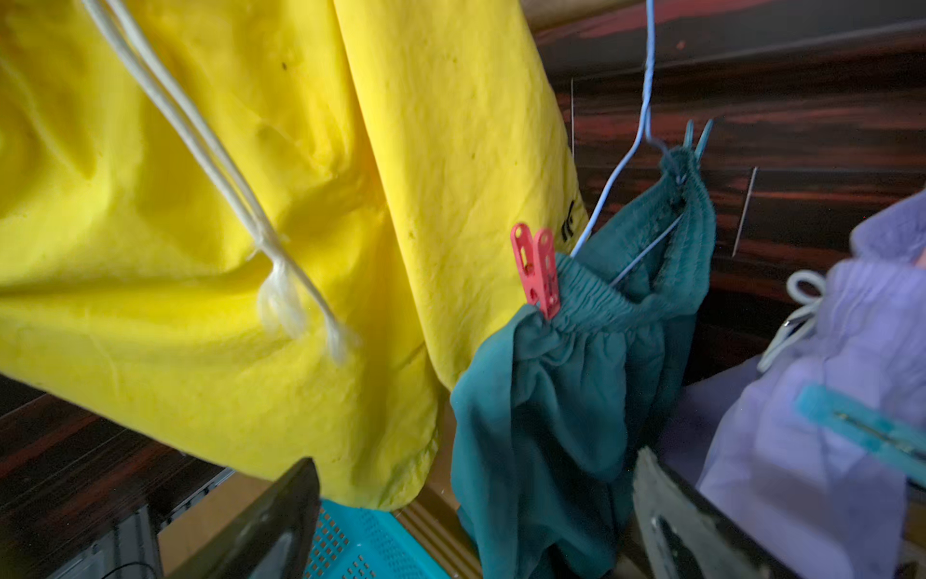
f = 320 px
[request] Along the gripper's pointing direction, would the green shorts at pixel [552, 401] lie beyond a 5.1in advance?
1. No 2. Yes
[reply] 1.
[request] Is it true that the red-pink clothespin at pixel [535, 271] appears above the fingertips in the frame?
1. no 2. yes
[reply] 2.
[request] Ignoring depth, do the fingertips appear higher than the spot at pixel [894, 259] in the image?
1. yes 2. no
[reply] 2.
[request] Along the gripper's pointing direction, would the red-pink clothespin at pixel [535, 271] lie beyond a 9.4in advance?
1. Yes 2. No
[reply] 2.
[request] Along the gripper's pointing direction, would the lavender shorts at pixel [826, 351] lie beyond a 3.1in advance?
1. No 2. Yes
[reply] 1.
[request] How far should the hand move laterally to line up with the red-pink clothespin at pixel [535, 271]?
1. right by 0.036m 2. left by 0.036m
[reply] 1.
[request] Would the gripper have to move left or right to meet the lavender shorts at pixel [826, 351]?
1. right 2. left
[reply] 1.
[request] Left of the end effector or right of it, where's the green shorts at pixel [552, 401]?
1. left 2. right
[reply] 2.
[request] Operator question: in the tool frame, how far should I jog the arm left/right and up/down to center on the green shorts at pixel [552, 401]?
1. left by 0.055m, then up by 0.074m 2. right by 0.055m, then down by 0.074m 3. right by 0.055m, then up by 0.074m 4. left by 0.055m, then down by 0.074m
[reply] 2.
